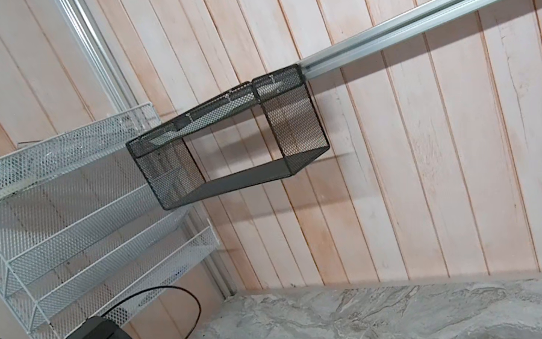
Report the depth value at the point at (367, 10). Round it.
=> 58 cm.
need distance the point at (39, 58) to the point at (221, 239)
Round it.
=> 48 cm.
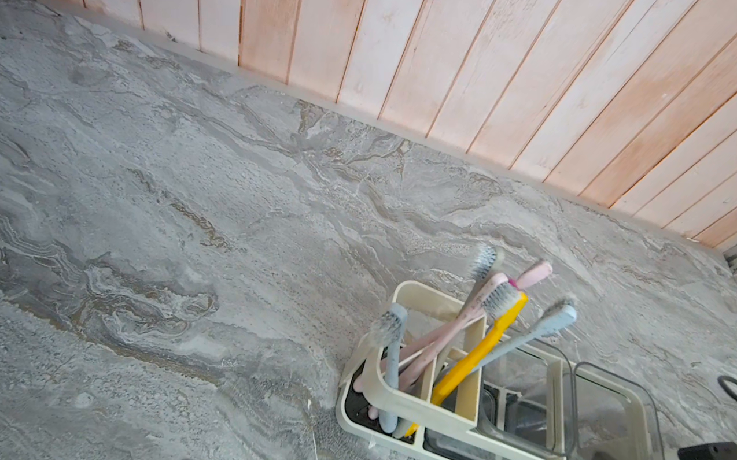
Report the depth value at the point at (687, 313). Round it.
=> 52 cm.
need distance the point at (687, 313) to the point at (185, 434)
Round it.
=> 64 cm.
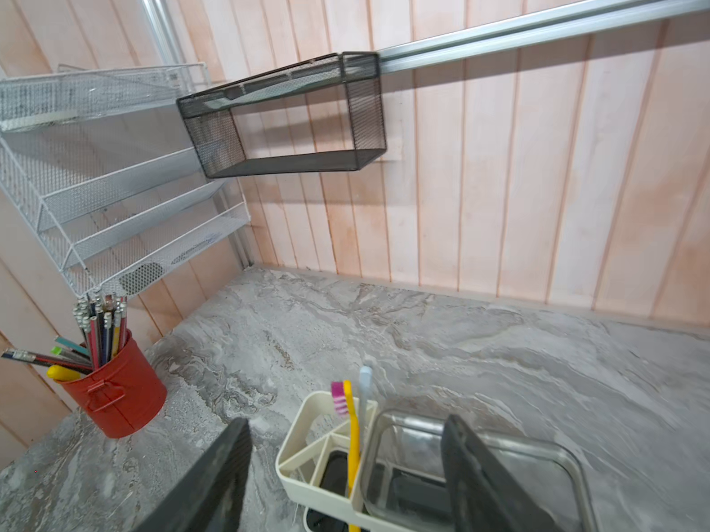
Report the depth value at the point at (325, 179). Round it.
=> 64 cm.
need distance the point at (534, 243) to the point at (435, 272)
Round it.
=> 18 cm.
